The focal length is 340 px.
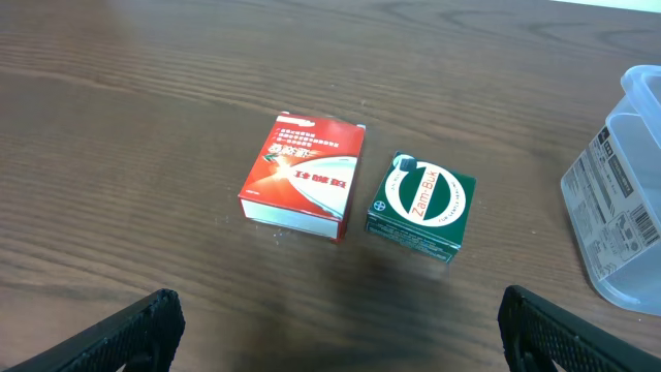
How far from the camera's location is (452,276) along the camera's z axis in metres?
0.224

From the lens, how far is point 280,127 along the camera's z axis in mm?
259

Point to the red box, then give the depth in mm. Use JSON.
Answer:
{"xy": [303, 176], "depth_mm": 232}

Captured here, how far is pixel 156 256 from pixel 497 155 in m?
0.283

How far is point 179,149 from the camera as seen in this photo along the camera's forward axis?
11.09 inches

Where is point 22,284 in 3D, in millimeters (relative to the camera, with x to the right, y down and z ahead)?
(-194, 61, 207)

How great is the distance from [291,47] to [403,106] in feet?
0.505

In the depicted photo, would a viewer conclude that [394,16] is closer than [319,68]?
No

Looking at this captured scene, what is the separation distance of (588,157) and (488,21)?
0.980 ft

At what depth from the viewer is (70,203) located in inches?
9.64

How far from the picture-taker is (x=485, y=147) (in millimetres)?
300

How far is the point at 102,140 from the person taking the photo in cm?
28.4

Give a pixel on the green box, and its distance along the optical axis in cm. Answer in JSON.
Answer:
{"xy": [421, 205], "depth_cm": 22.6}

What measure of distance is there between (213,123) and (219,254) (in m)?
0.133

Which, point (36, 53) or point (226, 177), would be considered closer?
point (226, 177)

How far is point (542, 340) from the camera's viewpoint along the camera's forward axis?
0.076 m

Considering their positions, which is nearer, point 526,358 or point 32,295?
point 526,358

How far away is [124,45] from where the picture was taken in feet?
1.217

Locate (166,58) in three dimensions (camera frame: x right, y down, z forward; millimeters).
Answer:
(-181, -139, 361)
